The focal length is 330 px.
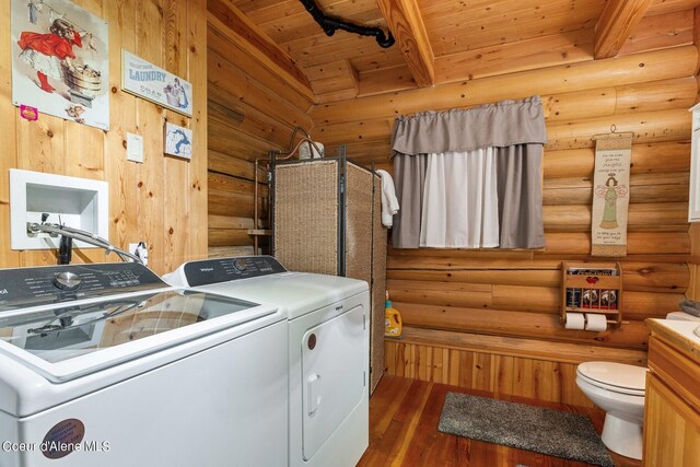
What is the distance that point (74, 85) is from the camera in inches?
47.1

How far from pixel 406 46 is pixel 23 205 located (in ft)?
6.89

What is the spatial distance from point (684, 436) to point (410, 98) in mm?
2538

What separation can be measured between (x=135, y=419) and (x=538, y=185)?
2.56 m

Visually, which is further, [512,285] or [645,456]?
[512,285]

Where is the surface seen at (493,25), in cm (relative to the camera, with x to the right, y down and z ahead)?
(101, -146, 234)

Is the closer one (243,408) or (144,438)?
(144,438)

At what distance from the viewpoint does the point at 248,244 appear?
231cm

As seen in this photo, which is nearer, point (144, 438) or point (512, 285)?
point (144, 438)

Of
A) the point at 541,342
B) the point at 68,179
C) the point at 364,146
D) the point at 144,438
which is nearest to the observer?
the point at 144,438

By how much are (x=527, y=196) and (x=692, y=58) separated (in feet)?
4.22

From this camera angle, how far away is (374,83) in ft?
9.45

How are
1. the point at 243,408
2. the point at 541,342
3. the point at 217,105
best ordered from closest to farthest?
1. the point at 243,408
2. the point at 217,105
3. the point at 541,342

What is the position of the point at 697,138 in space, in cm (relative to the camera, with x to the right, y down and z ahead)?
(183, -50, 175)

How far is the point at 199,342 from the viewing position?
0.75 m

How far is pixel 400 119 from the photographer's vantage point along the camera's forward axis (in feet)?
9.02

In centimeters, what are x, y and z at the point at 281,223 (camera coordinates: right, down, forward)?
(-46, -7, 221)

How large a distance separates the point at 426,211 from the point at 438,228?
0.16 metres

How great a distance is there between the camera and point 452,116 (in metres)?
2.59

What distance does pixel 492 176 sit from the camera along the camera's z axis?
98.3 inches

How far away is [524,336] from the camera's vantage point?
2.56 metres

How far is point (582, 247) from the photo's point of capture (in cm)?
238

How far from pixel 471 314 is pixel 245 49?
8.36ft
